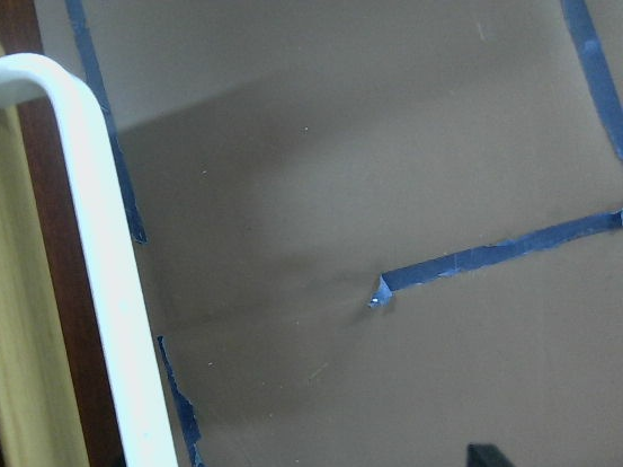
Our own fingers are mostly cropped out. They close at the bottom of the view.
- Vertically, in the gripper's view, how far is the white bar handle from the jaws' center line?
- Up 0.113 m
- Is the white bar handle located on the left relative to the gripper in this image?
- Yes
